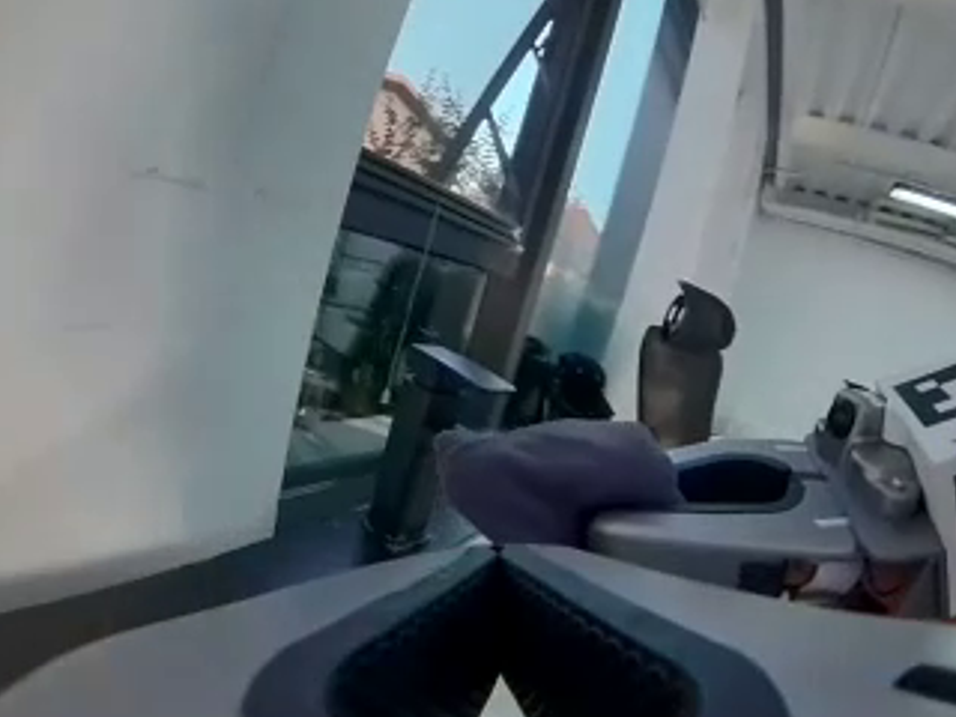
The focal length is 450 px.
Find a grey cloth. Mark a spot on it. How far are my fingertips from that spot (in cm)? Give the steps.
Where the fingertips would meet: pixel (523, 537), depth ≈ 11.0 cm
Grey cloth: pixel (530, 482), depth ≈ 16.8 cm
Ahead = object depth - fingertip depth = 16.8 - 11.0 = 5.8 cm
Right of the fingertips ≈ 0.7 cm
Down from the fingertips ≈ 0.5 cm
Distance = √(ahead² + right² + down²) = √(5.8² + 0.7² + 0.5²) = 5.9 cm
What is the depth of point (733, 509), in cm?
15.8
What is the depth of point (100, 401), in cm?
23.4
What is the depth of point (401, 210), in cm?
78.4
